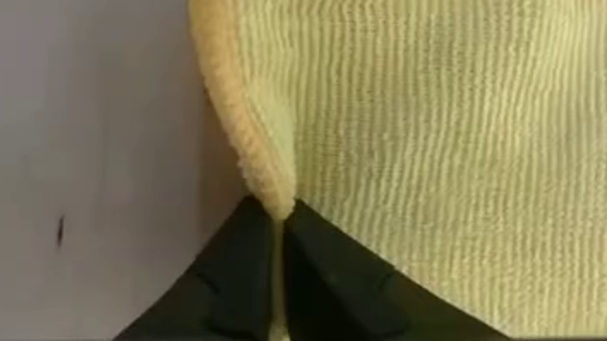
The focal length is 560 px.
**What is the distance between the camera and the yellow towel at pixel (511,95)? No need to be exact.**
Roughly 107 mm from the viewpoint.

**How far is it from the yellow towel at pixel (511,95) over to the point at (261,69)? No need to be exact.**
Approximately 47 mm.

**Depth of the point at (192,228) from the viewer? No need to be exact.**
The point at (192,228) sits about 98 mm away.

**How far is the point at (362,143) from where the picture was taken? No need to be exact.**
Roughly 103 mm from the viewpoint.

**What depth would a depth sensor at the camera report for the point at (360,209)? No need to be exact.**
The depth is 104 mm.

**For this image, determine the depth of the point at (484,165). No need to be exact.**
Depth: 108 mm.

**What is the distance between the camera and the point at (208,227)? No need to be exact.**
Its depth is about 98 mm.

